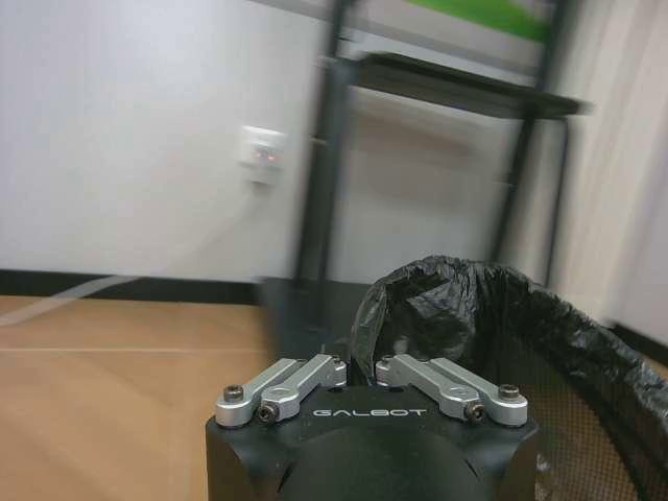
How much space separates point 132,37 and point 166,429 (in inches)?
29.07

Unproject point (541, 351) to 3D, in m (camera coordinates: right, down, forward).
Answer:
(0.124, 0.058, 0.248)

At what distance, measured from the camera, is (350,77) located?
72.9cm

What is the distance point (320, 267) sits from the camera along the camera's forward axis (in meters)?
0.746

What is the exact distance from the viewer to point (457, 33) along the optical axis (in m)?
1.016

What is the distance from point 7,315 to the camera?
2.597ft

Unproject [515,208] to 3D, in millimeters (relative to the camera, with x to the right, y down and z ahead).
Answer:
(457, -123, 1047)

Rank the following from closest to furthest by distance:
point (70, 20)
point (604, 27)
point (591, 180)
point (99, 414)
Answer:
point (99, 414) → point (70, 20) → point (604, 27) → point (591, 180)

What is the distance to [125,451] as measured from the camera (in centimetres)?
53.0

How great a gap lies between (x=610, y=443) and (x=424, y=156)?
946 mm

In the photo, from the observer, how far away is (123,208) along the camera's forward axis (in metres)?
0.896

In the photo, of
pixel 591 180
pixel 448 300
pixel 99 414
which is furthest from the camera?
pixel 591 180

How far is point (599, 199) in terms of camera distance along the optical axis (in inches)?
43.96

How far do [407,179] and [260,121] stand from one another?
0.406 m

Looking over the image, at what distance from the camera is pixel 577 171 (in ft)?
3.513

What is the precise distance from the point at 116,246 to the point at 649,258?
4.624ft

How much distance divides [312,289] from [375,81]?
448mm

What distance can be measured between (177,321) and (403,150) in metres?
0.684

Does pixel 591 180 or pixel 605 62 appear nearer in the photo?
pixel 605 62

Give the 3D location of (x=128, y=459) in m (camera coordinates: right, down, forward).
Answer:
(-0.263, 0.259, 0.518)

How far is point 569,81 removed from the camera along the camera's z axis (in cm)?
100.9

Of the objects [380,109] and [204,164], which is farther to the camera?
[380,109]
